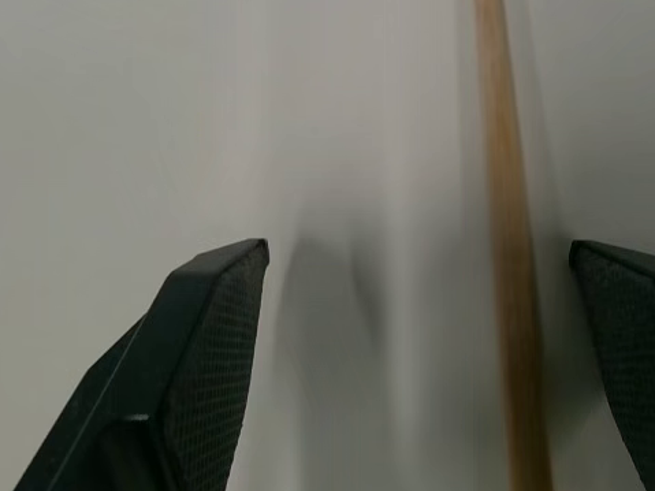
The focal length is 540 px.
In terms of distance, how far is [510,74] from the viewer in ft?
0.37

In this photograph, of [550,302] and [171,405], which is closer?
[171,405]

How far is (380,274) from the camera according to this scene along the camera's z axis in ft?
0.35

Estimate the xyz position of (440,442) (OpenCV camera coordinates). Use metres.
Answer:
(0.020, 0.035, 0.097)

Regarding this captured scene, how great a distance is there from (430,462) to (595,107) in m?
0.08

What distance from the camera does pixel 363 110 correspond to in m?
0.12

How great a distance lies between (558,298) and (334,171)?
5.2 cm

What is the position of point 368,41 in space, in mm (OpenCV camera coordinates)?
(10, -48, 123)

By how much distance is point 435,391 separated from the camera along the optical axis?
0.10m

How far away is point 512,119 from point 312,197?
0.04 m

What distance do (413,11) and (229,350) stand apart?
3.51 inches

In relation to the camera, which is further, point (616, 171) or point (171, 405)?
point (616, 171)

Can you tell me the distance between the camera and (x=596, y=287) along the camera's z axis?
0.278 ft

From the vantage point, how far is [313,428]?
10.2 centimetres

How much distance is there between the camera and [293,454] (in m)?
0.10

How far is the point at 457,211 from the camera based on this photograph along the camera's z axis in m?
0.11

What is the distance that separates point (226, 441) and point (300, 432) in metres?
0.03

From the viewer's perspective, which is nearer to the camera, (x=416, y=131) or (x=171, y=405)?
(x=171, y=405)

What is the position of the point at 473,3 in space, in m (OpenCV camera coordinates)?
(0.034, -0.056, 0.119)

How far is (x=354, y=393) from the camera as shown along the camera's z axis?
10.1 cm
